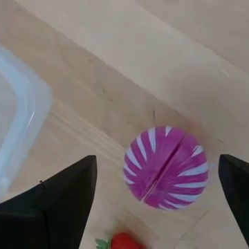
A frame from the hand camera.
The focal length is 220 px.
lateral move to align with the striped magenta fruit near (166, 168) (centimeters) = right: 0.7
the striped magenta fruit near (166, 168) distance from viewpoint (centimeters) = 13.1
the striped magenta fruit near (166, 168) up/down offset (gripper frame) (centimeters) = down: 1.4
